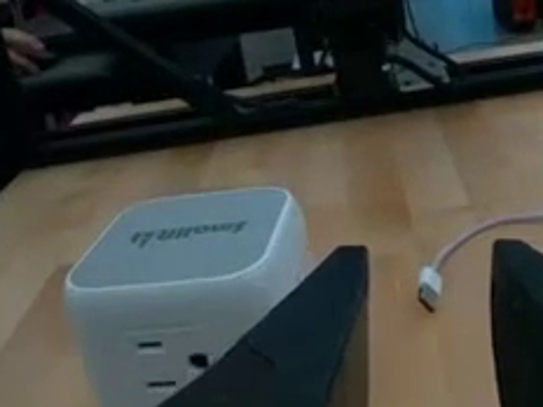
the spot at pixel <214, 305> range from camera:
0.201 meters.
Euclidean distance the spot at pixel <256, 3> to the spot at pixel <106, 171>:
0.410 meters.
nearest pick (the spot at pixel <207, 363>, the spot at pixel <223, 111>):
The spot at pixel <207, 363>.
dist the spot at pixel <347, 225> to the spot at pixel <429, 71>:
0.275 meters.
